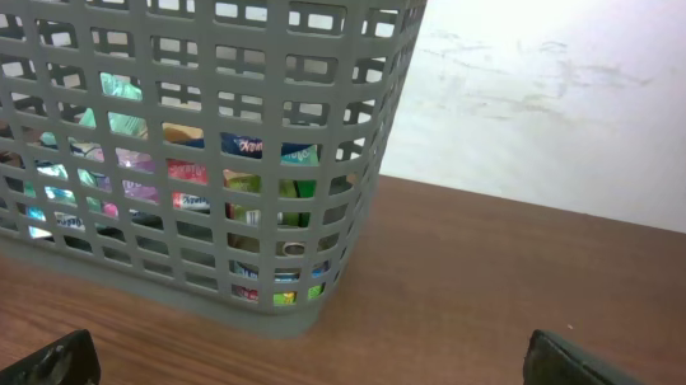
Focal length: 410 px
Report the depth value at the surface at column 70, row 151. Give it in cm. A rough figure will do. Estimated at 25 cm.
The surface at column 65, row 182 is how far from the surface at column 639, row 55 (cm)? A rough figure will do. Roughly 60 cm in a straight line.
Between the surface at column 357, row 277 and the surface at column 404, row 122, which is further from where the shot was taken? The farther one is the surface at column 404, row 122.
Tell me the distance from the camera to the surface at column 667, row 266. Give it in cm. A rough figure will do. It's 50 cm away.
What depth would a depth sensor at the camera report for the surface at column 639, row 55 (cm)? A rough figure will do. I'd say 50 cm.
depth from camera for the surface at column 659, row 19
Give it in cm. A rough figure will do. It's roughly 49 cm from the lens.
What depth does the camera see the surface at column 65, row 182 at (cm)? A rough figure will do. Around 27 cm.
